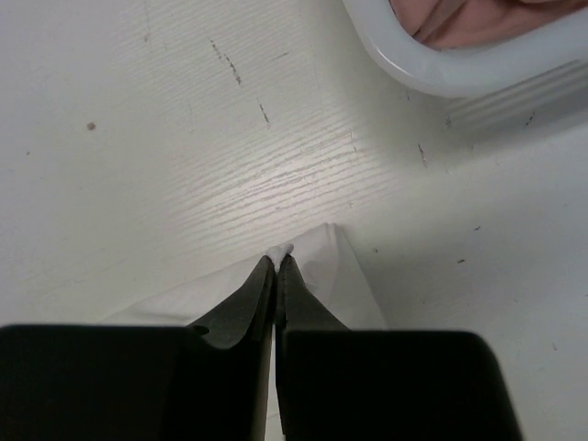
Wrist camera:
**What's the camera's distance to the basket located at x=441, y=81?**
12cm

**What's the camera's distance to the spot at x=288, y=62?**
23cm

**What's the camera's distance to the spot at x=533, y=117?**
21cm

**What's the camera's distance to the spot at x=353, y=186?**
23cm

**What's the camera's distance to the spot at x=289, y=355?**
3cm

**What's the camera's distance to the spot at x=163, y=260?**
25cm

